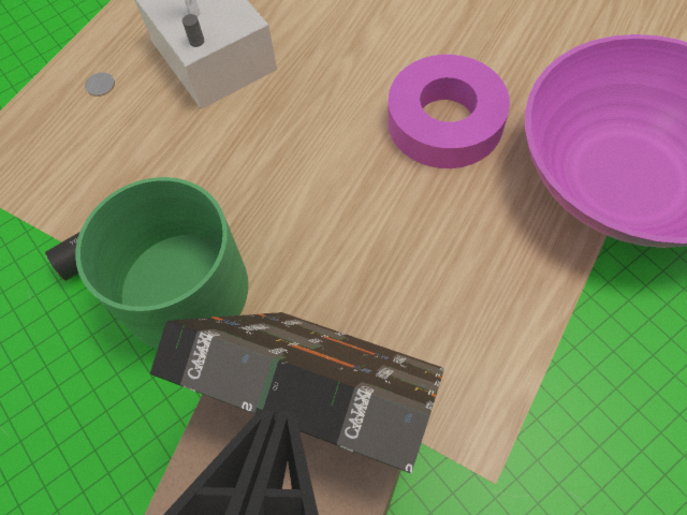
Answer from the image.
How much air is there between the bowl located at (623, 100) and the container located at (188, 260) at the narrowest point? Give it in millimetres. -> 149 mm.
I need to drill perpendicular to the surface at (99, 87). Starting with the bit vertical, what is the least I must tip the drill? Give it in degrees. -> 1°.
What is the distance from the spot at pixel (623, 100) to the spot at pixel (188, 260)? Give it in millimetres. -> 256 mm.
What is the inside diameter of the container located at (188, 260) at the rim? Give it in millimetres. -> 64 mm.
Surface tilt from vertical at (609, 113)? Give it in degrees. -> 51°.
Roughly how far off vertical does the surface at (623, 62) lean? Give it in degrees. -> 26°.
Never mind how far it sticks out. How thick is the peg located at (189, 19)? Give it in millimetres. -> 9 mm.
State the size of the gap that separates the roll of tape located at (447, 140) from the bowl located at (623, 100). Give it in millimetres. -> 16 mm.
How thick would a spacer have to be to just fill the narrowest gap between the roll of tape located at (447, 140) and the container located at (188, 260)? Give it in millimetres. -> 110 mm.
